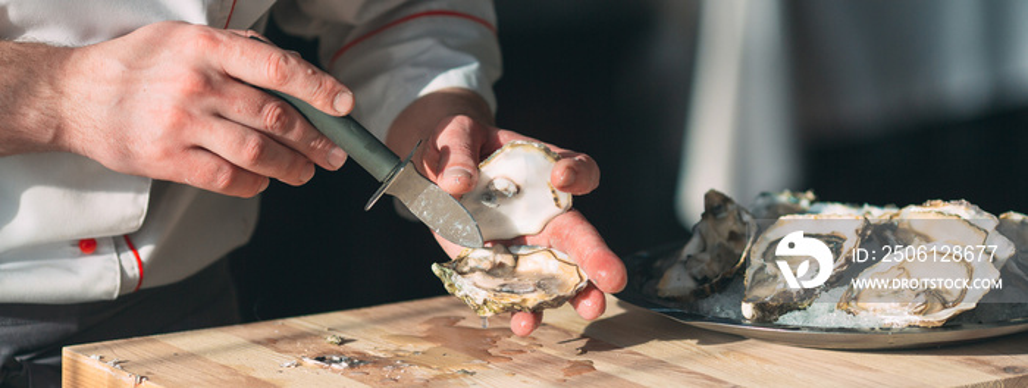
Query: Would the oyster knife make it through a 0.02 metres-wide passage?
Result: no
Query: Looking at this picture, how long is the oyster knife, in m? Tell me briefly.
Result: Probably 0.152 metres.
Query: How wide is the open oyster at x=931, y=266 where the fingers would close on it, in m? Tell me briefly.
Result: Just about 0.068 metres.
